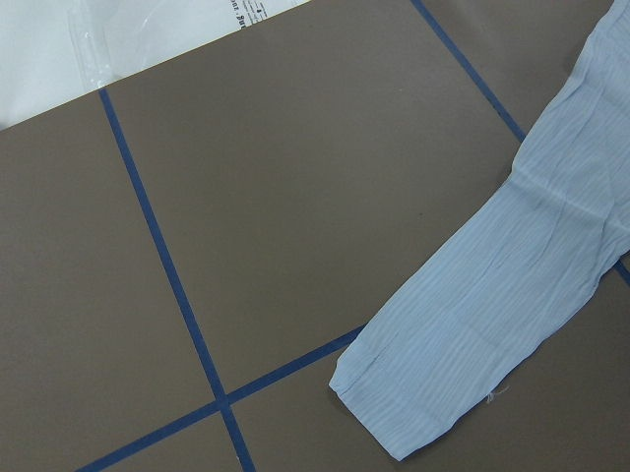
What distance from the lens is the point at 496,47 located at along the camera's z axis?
0.543 m

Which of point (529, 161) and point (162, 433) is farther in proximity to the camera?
point (529, 161)

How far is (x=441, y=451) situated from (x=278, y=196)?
29.1 cm

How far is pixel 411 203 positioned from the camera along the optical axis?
1.576ft

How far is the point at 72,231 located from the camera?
19.27 inches

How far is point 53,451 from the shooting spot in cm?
41.4

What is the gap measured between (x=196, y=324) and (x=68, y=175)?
9.20 inches

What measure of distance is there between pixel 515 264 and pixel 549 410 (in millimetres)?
136

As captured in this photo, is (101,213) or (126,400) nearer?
(126,400)

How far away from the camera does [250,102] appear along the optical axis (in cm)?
53.5

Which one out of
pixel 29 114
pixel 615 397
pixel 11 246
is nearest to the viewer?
pixel 615 397

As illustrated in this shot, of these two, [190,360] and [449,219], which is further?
[449,219]

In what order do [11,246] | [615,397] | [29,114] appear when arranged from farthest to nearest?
[29,114]
[11,246]
[615,397]

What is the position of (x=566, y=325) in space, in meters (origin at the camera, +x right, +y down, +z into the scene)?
(0.236, 0.082, 0.429)

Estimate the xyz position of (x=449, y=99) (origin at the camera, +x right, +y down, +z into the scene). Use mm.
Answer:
(152, -159, 522)

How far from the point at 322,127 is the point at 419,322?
0.786 ft

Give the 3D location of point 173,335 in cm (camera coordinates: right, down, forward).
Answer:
(-13.8, 9.4, 44.5)

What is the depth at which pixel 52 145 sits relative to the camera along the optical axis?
529mm

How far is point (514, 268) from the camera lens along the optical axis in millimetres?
450

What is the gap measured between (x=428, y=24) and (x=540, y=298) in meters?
0.352

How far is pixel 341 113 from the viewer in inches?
20.60

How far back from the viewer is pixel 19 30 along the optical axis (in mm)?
710

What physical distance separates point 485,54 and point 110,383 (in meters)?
0.542
